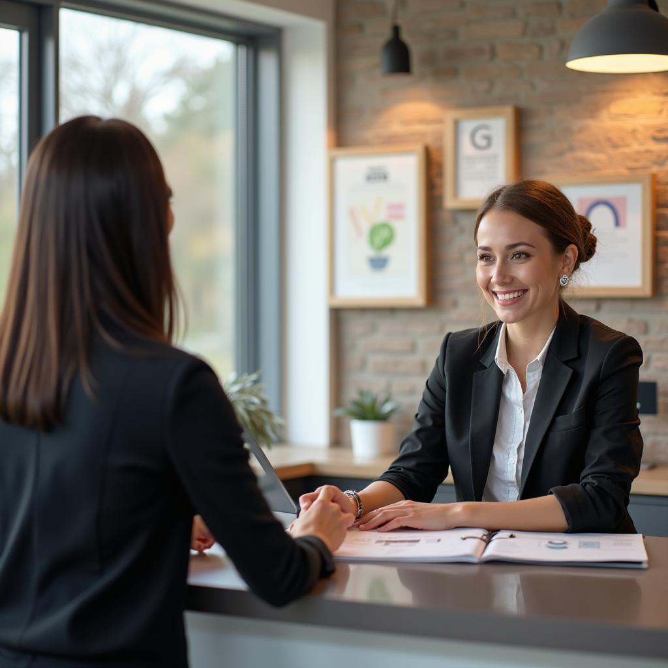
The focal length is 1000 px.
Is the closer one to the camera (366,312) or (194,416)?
(194,416)

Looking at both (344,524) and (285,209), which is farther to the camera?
(285,209)

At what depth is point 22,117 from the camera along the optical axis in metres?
3.71

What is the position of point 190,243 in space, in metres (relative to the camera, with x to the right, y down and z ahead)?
(-0.65, -0.41, 4.49)

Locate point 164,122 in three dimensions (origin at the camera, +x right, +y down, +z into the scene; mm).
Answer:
(-731, -908, 4285)

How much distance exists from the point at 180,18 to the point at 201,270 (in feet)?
3.61

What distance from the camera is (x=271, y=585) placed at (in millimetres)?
1334

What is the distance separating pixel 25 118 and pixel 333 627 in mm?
2823

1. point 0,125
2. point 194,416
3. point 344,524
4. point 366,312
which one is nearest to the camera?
point 194,416

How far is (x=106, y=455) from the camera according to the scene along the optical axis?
1.24 m

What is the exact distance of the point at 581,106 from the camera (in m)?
4.10

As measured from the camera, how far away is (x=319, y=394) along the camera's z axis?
4.64 metres

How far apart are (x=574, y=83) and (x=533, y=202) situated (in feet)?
6.58

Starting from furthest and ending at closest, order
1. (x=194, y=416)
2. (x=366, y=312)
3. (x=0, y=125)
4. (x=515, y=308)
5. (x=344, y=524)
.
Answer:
1. (x=366, y=312)
2. (x=0, y=125)
3. (x=515, y=308)
4. (x=344, y=524)
5. (x=194, y=416)

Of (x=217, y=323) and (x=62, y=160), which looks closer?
(x=62, y=160)

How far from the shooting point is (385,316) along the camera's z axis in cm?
455

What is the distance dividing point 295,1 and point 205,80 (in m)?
0.53

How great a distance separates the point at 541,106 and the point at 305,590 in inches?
127

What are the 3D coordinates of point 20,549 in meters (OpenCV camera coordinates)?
(-0.41, 0.28, 1.30)

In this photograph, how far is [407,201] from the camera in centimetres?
441

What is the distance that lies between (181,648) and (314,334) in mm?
3351

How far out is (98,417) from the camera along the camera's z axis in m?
1.24

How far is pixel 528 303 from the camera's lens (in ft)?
7.64
